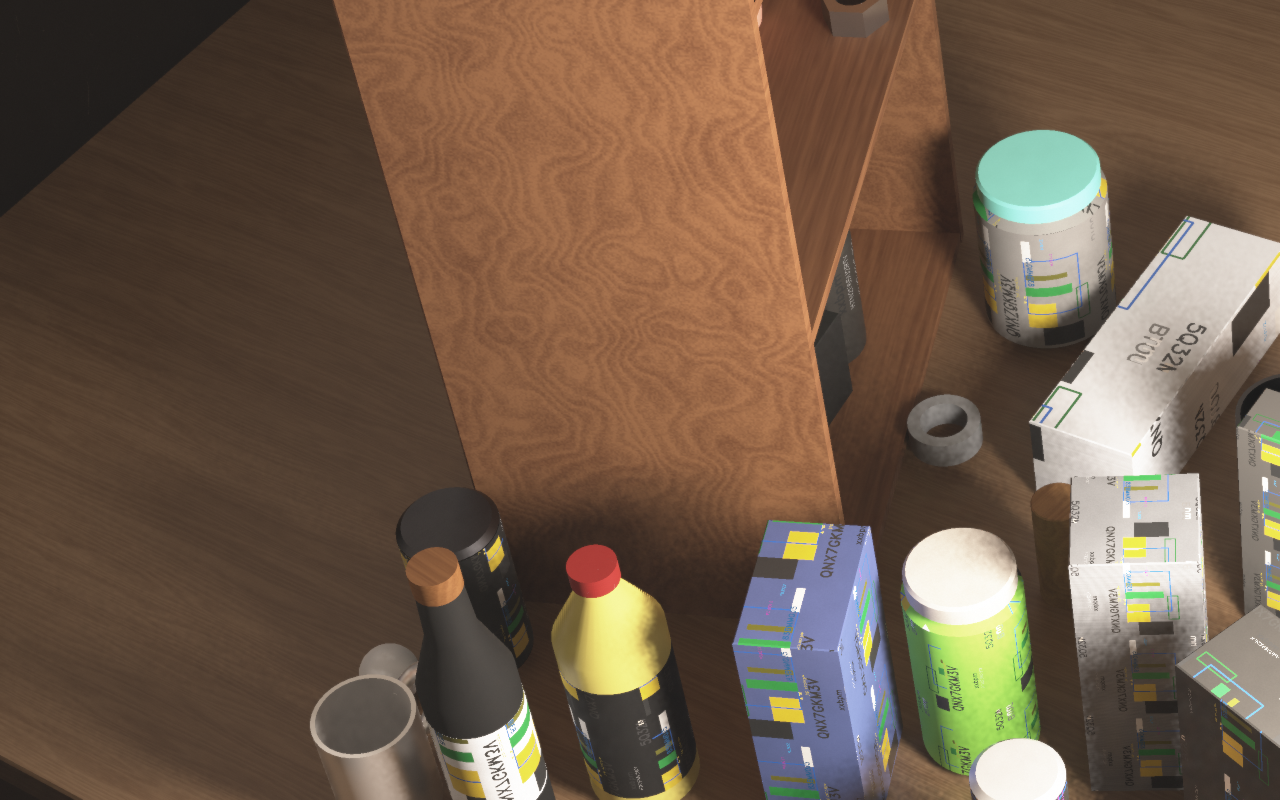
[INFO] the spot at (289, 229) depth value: 2.34 meters
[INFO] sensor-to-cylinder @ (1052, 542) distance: 1.89 meters
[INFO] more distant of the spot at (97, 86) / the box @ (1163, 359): the spot at (97, 86)
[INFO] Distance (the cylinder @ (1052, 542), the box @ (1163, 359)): 0.17 meters
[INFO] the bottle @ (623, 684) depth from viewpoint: 1.79 meters
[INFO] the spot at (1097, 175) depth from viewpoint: 2.03 meters
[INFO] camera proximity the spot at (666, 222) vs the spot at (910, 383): the spot at (666, 222)
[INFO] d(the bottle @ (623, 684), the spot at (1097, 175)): 0.50 meters
